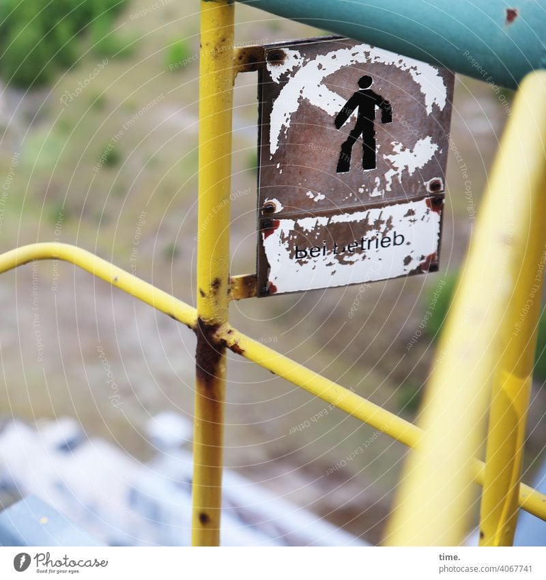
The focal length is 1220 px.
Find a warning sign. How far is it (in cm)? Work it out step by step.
Pixel: (349, 164)
Endpoints: (337, 285), (360, 43)
Size in pixels = sqrt((360 - 337)^2 + (285 - 43)^2) = 243 px
Actual size: about 26.7 cm
Distance from the camera = focal length * actual size / size in pixels = 1220 * 26.7 / 243 = 134.0 cm
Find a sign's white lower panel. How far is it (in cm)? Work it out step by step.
Pixel: (351, 246)
Endpoints: (265, 261), (439, 231)
Size in pixels = sqrt((439 - 265)^2 + (261 - 231)^2) = 177 px
Actual size: about 20.0 cm
Distance from the camera = focal length * actual size / size in pixels = 1220 * 20.0 / 177 = 137.9 cm
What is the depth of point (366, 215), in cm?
137.4
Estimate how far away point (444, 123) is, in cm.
134.8
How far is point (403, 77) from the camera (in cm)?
132.9
